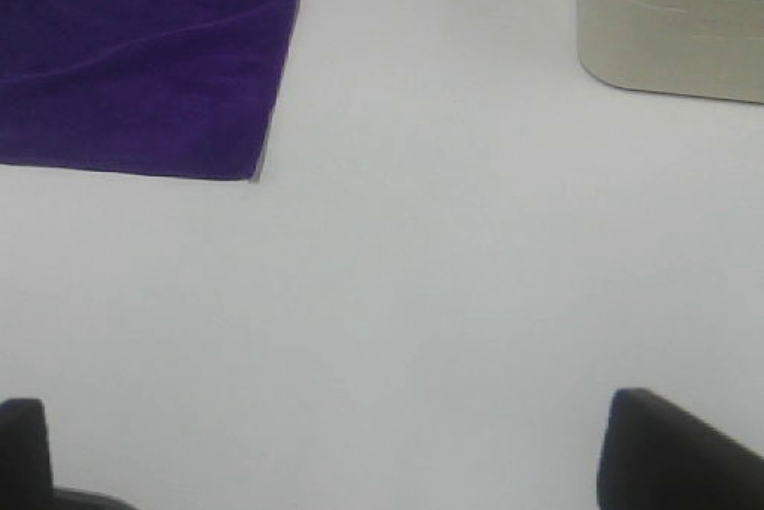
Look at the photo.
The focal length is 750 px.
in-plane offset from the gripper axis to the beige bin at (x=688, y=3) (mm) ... 206 to the right, 53 up
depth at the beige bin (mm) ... 410
